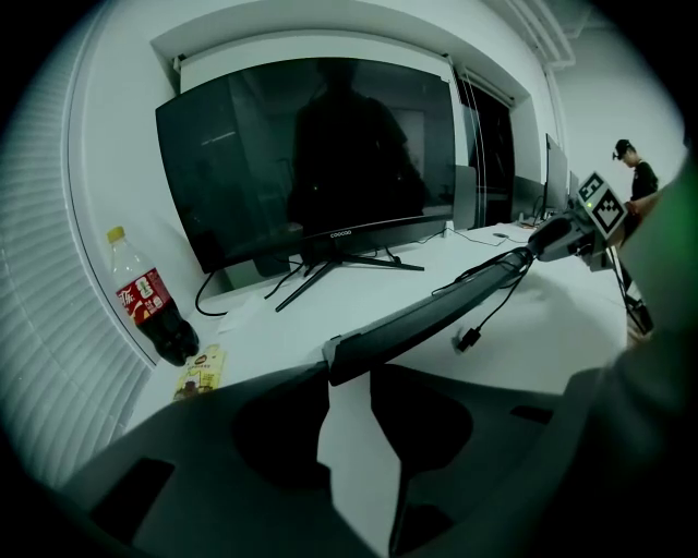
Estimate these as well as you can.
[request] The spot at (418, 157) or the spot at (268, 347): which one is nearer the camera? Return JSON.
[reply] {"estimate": "spot at (268, 347)"}
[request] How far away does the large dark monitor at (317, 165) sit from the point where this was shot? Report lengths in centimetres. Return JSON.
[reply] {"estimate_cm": 26.5}
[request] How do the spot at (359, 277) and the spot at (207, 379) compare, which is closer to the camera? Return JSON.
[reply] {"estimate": "spot at (207, 379)"}
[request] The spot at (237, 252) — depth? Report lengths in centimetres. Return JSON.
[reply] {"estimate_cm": 30.3}
